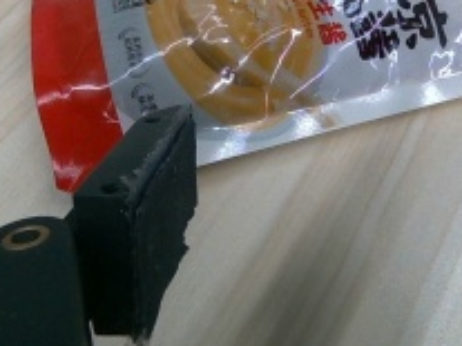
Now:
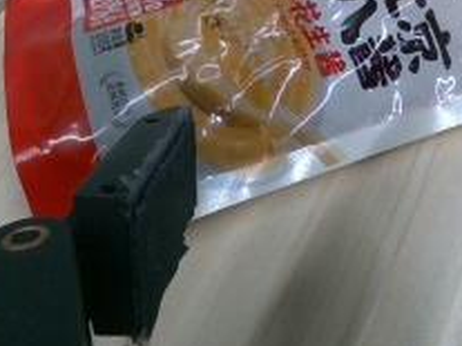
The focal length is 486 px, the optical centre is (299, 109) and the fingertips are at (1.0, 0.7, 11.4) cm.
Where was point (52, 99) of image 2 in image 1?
[73, 50]
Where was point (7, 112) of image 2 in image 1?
[32, 60]
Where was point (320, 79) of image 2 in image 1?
[321, 47]
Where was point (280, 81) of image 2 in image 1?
[283, 46]
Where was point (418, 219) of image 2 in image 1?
[406, 184]
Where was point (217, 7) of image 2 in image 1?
out of view
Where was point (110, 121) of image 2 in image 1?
[126, 72]
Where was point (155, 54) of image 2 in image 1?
[170, 15]
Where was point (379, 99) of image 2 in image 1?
[377, 69]
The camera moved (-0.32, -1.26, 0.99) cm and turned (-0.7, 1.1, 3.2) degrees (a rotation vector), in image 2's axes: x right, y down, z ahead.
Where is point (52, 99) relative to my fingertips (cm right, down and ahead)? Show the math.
In image 1: (73, 50)
Lens distortion: small
With the camera's turn undone = (73, 50) rotated by (0.7, -1.1, -3.2) degrees = (58, 57)
Parallax in y = 57 - 99 = -42 px
Pixels from centre = 57 - 109 = -52 px
Depth = (focal length × move down - pixels from centre × move ahead) / parallax = (486 × (-1.26) - (-52) × 0.99) / (-42) = (-612.36 - (-51.48)) / (-42) = -560.88 / (-42) = 13.4 cm
Right of the camera = (x - centre x) × depth / focal length = (52 - 299) × 13.4 / 486 = -6.8 cm
Down from the camera = (y - centre y) × depth / focal length = (99 - 109) × 13.4 / 486 = -0.3 cm
From the fingertips = (right, down, depth) - fingertips = (-6.8, -0.3, 13.4) - (1.0, 0.7, 11.4) = (-7.8, -1.0, 2.0) cm
Is that point where the fingertips would close? no
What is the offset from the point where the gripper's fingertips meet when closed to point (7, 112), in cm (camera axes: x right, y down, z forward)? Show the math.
In image 1: (32, 60)
Lens distortion: small
With the camera's turn undone = (32, 60) rotated by (0.7, -1.1, -3.2) degrees = (17, 69)
Parallax in y = 69 - 112 = -43 px
Pixels from centre = 69 - 109 = -40 px
Depth = (focal length × move down - pixels from centre × move ahead) / parallax = (486 × (-1.26) - (-40) × 0.99) / (-43) = (-612.36 - (-39.6)) / (-43) = -572.76 / (-43) = 13.3 cm
Right of the camera = (x - centre x) × depth / focal length = (7 - 299) × 13.3 / 486 = -8.0 cm
Down from the camera = (y - centre y) × depth / focal length = (112 - 109) × 13.3 / 486 = 0.1 cm
From the fingertips = (right, down, depth) - fingertips = (-8.0, 0.1, 13.3) - (1.0, 0.7, 11.4) = (-9.0, -0.6, 1.9) cm
Is that point where the fingertips would close? no
